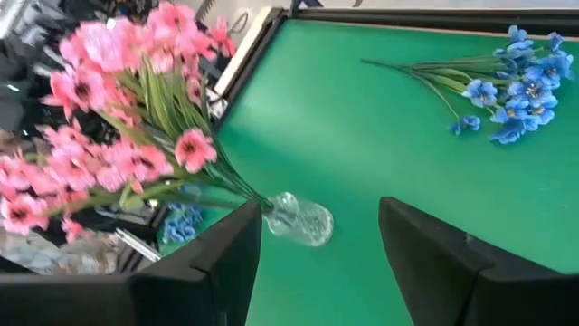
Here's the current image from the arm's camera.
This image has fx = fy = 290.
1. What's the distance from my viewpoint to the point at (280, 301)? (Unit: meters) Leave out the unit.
0.492
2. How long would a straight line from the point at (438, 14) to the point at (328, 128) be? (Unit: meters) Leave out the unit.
0.247
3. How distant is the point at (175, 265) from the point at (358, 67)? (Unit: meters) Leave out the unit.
0.553
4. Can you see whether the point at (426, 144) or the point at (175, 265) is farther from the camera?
point at (426, 144)
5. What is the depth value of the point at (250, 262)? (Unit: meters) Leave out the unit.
0.085
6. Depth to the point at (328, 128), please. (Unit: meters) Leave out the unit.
0.552
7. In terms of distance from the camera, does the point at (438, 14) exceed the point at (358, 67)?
no
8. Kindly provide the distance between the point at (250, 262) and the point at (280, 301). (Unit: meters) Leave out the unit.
0.455
